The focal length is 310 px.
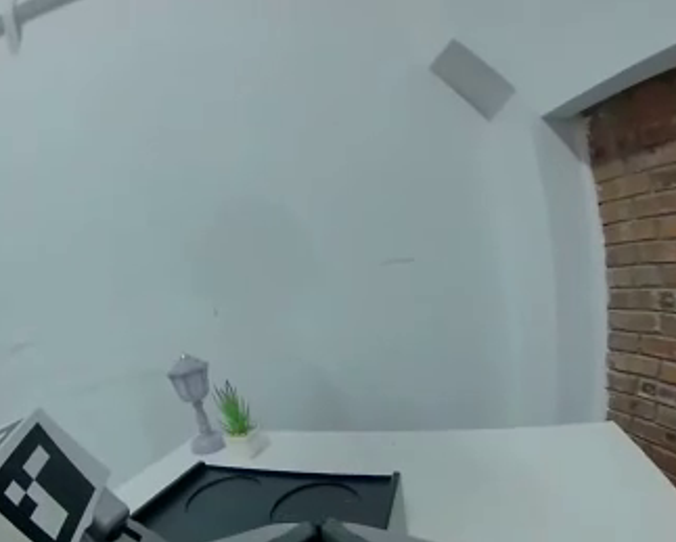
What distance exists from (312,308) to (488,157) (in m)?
0.759

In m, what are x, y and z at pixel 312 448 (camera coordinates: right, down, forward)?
(-0.045, 0.334, 0.531)

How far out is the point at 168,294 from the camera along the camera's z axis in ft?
2.577

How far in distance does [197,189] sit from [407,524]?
2.887ft

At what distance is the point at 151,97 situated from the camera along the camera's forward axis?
82.6 centimetres

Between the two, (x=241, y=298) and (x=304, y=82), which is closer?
(x=241, y=298)

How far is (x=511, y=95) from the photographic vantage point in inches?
35.84

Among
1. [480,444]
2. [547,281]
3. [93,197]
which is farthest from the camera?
[547,281]

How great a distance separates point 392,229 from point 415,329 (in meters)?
0.298

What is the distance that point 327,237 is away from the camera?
0.886 m

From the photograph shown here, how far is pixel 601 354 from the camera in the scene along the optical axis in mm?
858

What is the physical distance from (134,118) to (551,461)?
123.2 centimetres

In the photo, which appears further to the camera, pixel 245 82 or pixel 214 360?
pixel 245 82

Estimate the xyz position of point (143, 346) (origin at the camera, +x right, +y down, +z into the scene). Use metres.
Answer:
(-0.533, 0.183, 0.756)

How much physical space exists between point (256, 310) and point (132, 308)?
1.128 feet

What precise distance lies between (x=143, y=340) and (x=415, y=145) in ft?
3.163

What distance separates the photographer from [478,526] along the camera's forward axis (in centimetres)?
26.8

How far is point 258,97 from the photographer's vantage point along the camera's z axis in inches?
34.87

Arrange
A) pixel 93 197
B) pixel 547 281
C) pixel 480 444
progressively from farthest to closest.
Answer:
pixel 547 281 > pixel 93 197 > pixel 480 444

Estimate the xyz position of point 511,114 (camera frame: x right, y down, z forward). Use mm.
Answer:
(534, -511, 936)

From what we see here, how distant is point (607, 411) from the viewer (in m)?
0.824

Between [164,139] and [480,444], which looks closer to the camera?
[480,444]

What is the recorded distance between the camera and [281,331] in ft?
2.740
